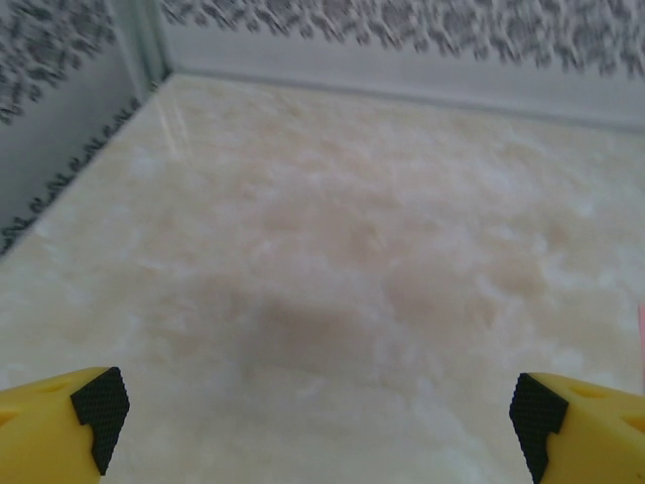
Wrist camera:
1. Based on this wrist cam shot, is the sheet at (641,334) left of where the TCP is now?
no
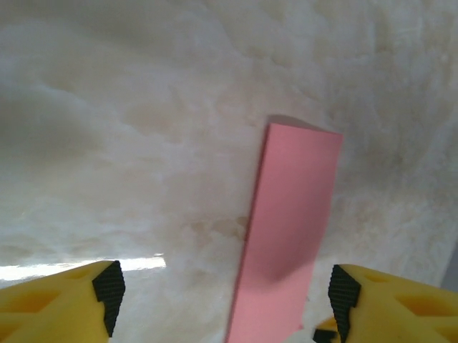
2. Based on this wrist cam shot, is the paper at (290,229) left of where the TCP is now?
no
